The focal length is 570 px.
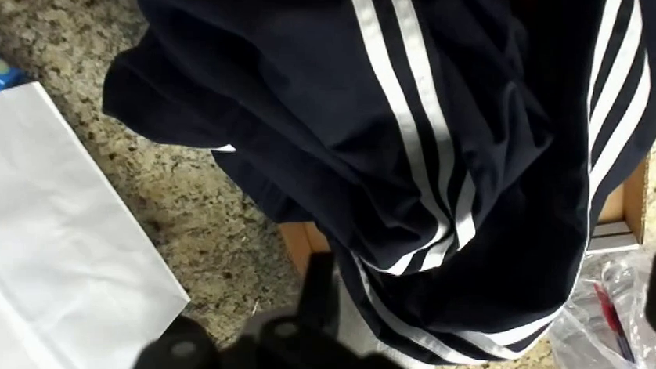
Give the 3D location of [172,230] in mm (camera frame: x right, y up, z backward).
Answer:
(-158, -48, -609)

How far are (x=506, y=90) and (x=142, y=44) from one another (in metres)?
0.212

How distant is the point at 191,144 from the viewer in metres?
0.360

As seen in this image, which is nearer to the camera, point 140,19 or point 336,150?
point 336,150

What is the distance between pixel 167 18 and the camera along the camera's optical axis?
0.322 metres

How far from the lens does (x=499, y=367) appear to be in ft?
2.164

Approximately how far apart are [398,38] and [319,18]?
0.133ft

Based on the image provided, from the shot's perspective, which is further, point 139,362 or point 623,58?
point 623,58

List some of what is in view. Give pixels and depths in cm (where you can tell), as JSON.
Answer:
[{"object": "brown cardboard tray", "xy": [634, 196], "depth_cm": 49.9}, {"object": "dark blue jacket", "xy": [434, 117], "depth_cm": 30.7}, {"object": "clear plastic bag", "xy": [603, 337]}]

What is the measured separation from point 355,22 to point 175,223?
14.64 inches

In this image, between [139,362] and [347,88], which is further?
[347,88]

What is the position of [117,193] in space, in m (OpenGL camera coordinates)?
(-0.205, -0.010, -0.593)

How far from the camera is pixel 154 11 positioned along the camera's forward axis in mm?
322

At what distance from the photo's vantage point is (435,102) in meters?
0.305

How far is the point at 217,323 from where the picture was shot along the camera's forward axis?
672 mm

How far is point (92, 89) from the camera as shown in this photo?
1.777 feet

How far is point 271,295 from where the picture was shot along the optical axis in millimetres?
642
